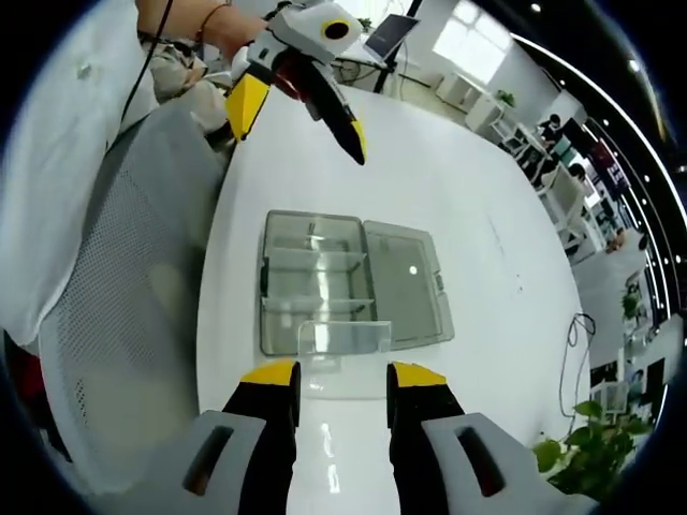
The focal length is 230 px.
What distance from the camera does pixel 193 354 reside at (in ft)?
0.688

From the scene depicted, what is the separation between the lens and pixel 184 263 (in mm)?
235

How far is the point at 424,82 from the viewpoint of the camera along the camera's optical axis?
11.298ft

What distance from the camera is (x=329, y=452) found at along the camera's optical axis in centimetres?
18.8

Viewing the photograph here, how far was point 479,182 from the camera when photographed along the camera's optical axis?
0.539 m

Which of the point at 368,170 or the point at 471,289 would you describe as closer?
the point at 471,289

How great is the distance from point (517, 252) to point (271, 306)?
1.876ft

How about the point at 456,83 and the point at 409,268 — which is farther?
the point at 456,83

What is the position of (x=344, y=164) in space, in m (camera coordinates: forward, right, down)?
(0.392, -0.001, -0.180)

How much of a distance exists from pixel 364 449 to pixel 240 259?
0.277 meters

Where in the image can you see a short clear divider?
(344, 336)

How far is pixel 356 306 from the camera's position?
250mm

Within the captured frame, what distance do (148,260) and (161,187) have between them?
0.087m

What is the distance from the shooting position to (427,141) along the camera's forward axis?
0.552 metres

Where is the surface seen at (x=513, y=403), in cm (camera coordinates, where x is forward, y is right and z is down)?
(26.9, 31.5, 26.4)

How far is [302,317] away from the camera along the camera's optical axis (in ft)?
0.830

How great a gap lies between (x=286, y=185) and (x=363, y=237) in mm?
156

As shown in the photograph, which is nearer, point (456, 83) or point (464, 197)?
point (464, 197)
